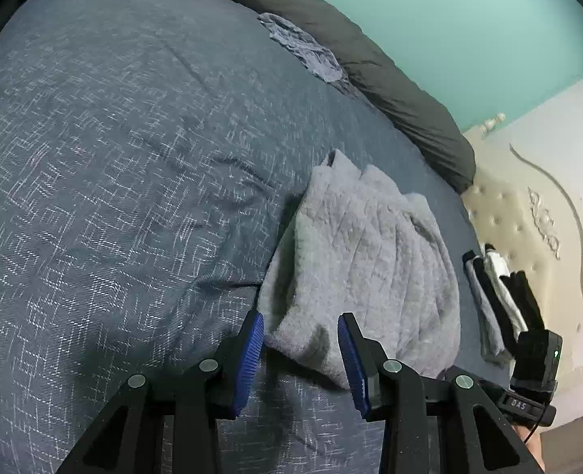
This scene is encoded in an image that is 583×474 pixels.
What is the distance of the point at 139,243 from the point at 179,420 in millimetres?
125

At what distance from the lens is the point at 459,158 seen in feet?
3.087

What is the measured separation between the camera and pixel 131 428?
0.041 meters

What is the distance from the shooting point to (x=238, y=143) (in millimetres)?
240

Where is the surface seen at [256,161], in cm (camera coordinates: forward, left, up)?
(24.6, 3.5, 7.7)

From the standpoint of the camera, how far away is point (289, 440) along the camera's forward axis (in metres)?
0.133

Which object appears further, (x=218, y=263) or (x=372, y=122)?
(x=372, y=122)

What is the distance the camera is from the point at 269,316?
16.8 centimetres

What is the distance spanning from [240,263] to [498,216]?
1.234 meters

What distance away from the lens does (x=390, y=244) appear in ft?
0.680

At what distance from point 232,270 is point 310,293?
0.060m

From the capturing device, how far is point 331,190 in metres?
0.210

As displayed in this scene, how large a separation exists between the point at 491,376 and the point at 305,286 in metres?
0.777

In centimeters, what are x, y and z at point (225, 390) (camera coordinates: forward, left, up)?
(6.5, 2.1, -4.7)

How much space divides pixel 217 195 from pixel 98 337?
14.3 centimetres

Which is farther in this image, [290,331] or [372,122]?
[372,122]

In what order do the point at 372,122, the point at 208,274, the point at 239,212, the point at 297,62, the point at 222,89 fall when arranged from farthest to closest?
1. the point at 372,122
2. the point at 297,62
3. the point at 222,89
4. the point at 239,212
5. the point at 208,274

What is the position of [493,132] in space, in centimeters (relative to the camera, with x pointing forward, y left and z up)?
(102.0, -119.1, 64.9)

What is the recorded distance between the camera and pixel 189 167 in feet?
0.625

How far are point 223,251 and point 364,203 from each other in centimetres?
13.0

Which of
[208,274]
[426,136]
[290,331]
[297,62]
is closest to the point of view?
[290,331]

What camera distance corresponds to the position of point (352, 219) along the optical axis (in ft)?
0.660

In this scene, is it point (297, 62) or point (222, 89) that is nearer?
point (222, 89)
